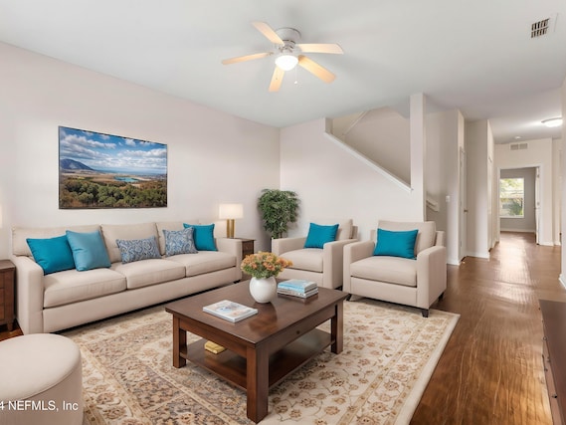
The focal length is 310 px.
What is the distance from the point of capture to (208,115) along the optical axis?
4.94 metres

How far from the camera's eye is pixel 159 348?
244 centimetres

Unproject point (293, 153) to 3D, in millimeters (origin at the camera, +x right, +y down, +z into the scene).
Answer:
(217, -1159, 6080)

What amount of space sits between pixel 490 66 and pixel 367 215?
2.56 meters

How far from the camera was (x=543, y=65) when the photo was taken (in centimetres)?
357

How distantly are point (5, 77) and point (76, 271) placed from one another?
6.69 ft

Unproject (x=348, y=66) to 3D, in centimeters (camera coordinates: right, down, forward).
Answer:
(75, -168, 353)

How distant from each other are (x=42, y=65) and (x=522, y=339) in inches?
208

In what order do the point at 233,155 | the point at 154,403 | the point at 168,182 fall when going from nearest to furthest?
1. the point at 154,403
2. the point at 168,182
3. the point at 233,155

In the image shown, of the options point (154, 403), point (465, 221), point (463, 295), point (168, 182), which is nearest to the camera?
point (154, 403)

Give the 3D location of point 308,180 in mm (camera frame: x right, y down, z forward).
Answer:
(493, -606, 5858)

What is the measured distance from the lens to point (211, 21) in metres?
2.69

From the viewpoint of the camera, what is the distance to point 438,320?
295 cm

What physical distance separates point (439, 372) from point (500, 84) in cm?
399

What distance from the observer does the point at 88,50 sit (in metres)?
3.18

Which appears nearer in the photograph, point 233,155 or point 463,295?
point 463,295

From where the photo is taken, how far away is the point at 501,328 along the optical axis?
9.01ft

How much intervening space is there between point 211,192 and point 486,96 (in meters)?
4.52

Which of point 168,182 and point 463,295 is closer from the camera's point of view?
point 463,295

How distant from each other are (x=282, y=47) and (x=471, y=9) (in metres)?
1.61

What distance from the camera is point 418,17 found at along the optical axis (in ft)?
8.61

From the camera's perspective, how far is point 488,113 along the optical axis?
571 centimetres

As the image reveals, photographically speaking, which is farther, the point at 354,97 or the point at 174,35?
the point at 354,97
